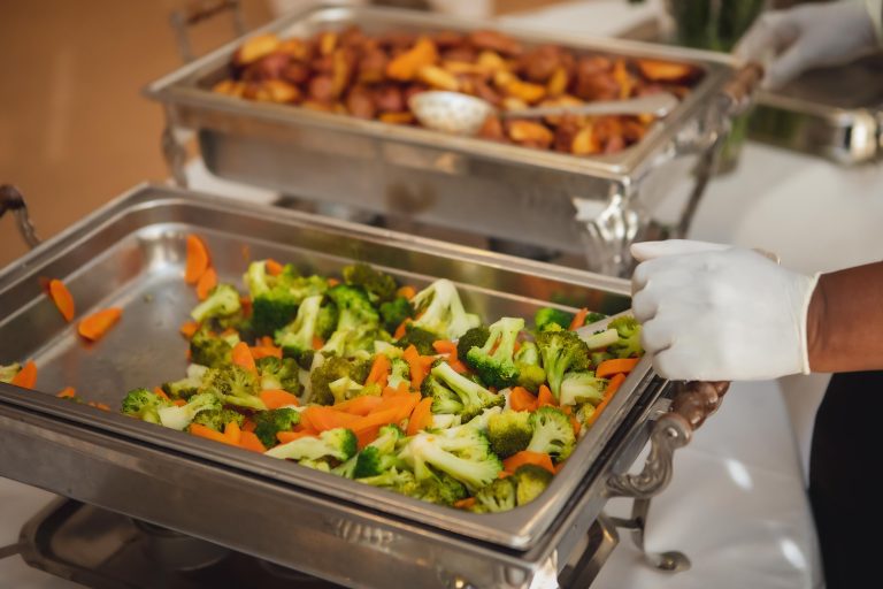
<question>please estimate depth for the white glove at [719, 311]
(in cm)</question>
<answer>I'd estimate 101.4 centimeters.</answer>
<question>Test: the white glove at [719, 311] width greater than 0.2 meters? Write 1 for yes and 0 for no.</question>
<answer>0</answer>
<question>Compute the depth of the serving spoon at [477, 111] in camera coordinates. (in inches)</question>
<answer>I'd say 57.8 inches.</answer>
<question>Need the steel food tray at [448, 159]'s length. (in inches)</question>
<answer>Looks like 21.0 inches.</answer>
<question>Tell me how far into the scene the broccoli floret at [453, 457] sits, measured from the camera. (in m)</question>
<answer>That's 1.029 meters.</answer>
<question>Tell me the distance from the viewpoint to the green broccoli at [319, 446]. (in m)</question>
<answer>The green broccoli at [319, 446] sits about 1.052 meters away.</answer>
